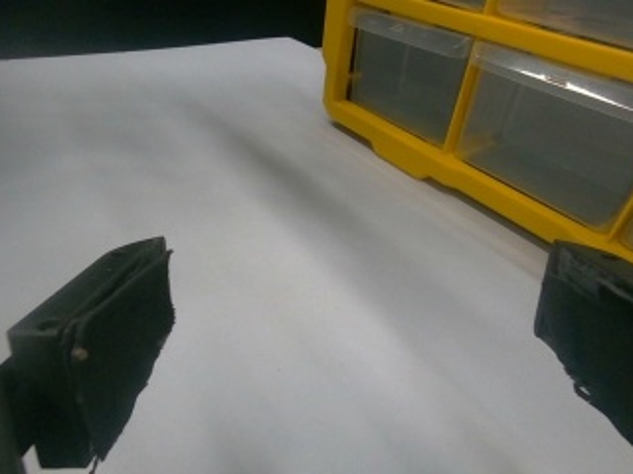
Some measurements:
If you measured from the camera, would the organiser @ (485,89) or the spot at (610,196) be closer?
The spot at (610,196)
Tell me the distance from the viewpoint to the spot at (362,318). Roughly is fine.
219 millimetres
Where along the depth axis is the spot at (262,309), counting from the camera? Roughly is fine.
218 millimetres
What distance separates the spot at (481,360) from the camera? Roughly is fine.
205 millimetres
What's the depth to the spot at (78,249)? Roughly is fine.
241 millimetres
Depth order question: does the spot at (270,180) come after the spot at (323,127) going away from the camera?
No
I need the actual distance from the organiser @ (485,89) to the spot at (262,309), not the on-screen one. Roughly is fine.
201 millimetres
